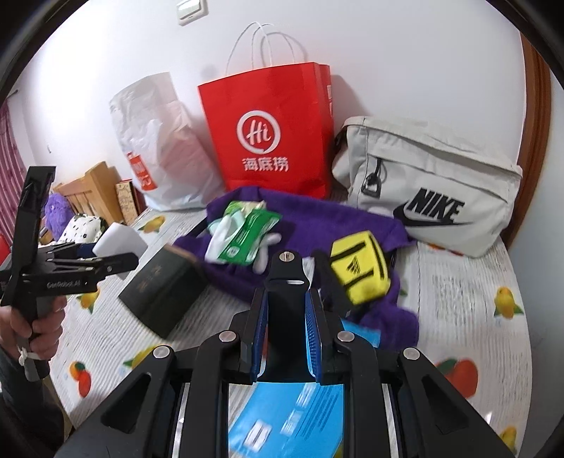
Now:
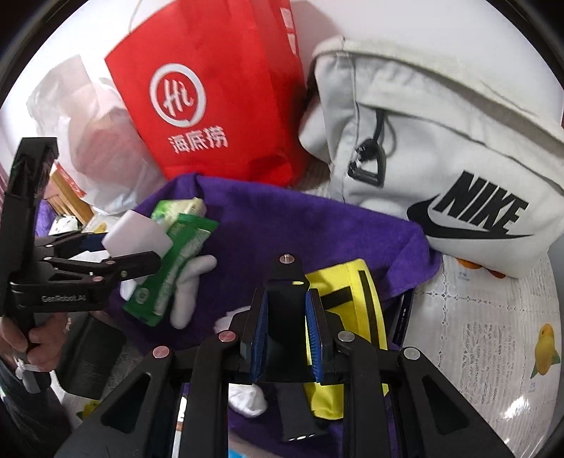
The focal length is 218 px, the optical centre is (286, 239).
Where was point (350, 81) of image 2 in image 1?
[365, 141]
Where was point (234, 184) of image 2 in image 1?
[289, 195]
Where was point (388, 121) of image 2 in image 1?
[382, 164]
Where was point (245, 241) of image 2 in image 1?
[296, 229]
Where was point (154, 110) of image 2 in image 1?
[237, 137]
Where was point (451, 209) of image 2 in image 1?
[416, 208]
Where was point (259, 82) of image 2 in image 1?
[315, 135]
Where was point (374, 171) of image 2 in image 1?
[375, 190]
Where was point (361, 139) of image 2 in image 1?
[368, 173]
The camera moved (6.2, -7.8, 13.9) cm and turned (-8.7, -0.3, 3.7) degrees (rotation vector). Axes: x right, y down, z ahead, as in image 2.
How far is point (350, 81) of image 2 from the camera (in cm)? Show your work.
Same point in image 1: (365, 141)
Lens distortion: too large to triangulate
Depth by eye ≈ 13.6 cm
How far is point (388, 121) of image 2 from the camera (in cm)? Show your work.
Same point in image 1: (382, 164)
Lens distortion: too large to triangulate
Depth by eye ≈ 13.7 cm
